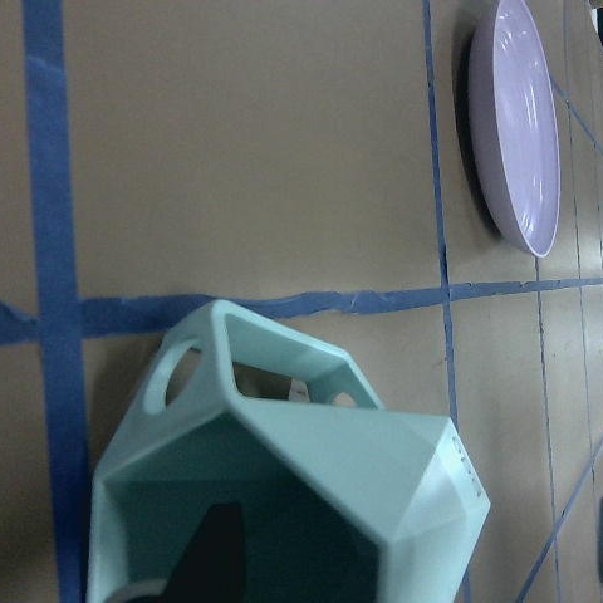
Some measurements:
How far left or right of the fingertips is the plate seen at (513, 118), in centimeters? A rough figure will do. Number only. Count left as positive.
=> -10
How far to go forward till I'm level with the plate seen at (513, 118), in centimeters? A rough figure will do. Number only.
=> 35
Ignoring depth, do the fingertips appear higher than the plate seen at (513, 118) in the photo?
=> no
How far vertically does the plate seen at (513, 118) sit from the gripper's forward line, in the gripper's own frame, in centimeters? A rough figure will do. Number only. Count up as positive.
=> 17
